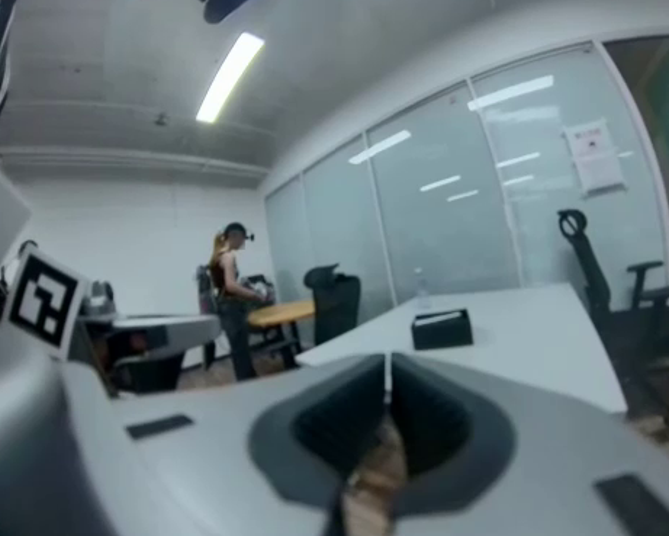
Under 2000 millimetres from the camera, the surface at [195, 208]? no
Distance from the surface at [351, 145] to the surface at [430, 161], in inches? around 38 inches
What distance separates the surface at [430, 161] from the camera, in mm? around 1523 millimetres
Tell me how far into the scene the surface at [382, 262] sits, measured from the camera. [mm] around 2016 millimetres
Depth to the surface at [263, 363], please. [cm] around 292 centimetres
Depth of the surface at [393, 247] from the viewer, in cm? around 190 centimetres
